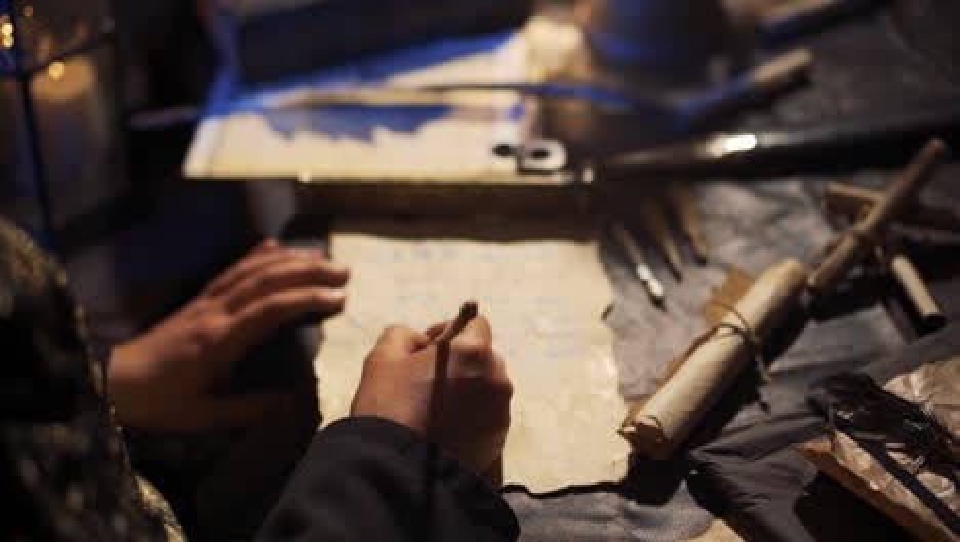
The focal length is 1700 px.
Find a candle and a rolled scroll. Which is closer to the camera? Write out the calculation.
Candle: pixel (76, 136), depth ≈ 137.0 cm
Rolled scroll: pixel (714, 362), depth ≈ 98.9 cm
Depths: 98.9 < 137.0
Closer to the camera: rolled scroll
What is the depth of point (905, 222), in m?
1.11
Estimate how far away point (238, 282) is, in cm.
110.3
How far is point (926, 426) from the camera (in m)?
0.90
